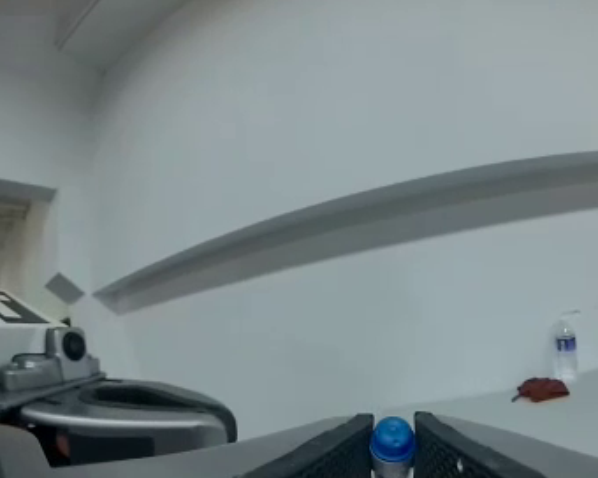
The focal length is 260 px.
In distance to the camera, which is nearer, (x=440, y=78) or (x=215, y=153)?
(x=440, y=78)

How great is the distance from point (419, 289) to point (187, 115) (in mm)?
1046

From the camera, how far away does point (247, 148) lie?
855 mm

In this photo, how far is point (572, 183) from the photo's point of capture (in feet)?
1.695

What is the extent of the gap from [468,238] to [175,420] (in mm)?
775

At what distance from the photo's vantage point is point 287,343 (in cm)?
88.2

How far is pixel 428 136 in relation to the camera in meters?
0.605

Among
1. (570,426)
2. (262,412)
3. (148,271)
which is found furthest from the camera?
(148,271)

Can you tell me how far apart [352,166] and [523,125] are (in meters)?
0.454

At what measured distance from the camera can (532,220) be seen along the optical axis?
57.1cm

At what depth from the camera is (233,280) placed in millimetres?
1002

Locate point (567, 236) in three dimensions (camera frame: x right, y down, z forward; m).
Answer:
(0.751, -0.043, 0.515)

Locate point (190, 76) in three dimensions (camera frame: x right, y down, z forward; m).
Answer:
(-0.468, -0.662, 1.065)

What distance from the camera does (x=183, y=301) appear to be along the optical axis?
1117mm

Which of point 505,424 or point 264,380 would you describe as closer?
point 505,424

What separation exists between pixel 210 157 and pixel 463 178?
79.2 centimetres

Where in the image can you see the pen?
(391, 477)

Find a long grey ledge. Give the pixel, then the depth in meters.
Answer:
[521,202], 0.591 meters

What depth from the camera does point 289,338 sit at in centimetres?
88.1
